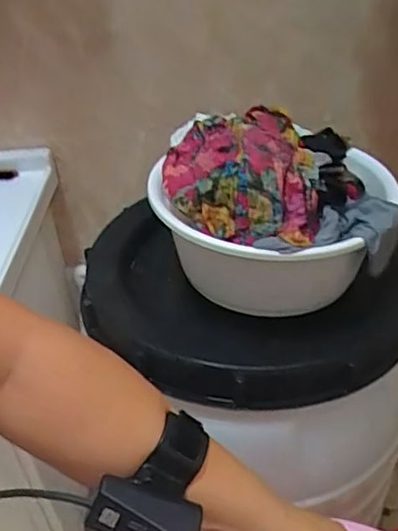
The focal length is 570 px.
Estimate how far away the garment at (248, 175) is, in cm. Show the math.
Endpoints: (161, 173), (316, 173)
Actual size ~ 19.8 cm
Apparent size = 316 - 161 = 155 px
Depth = focal length * actual size / apparent size = 570 * 19.8 / 155 = 72.8 cm
